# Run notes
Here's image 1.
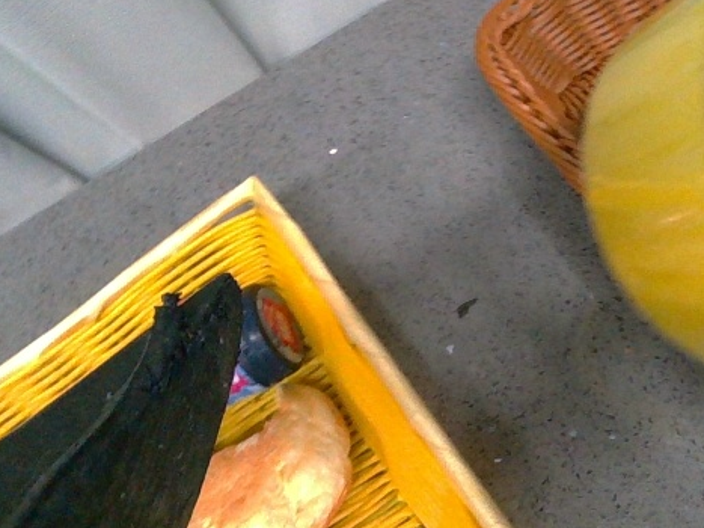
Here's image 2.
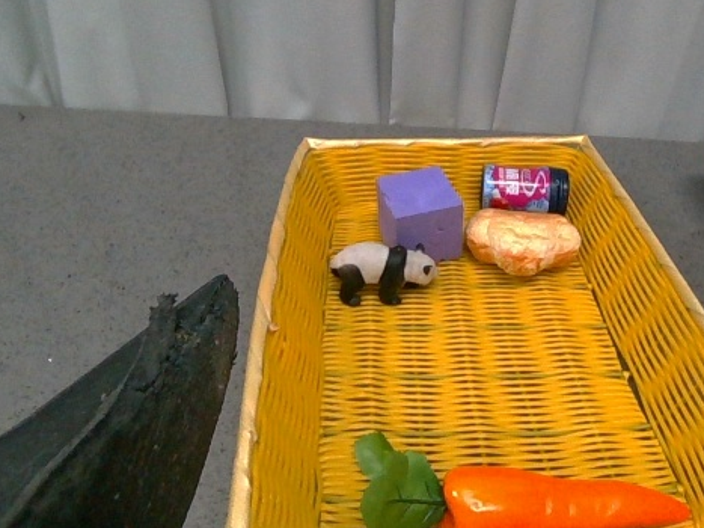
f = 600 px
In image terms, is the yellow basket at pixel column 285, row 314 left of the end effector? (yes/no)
Yes.
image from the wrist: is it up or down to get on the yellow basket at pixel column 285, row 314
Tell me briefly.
Needs to go down.
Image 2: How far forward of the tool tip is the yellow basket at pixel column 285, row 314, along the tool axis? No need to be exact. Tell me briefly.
22 centimetres from the fingertips.
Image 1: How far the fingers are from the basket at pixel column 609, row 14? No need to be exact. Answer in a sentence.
That's about 27 centimetres.
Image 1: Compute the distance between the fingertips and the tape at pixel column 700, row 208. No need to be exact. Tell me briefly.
8 centimetres in a straight line.
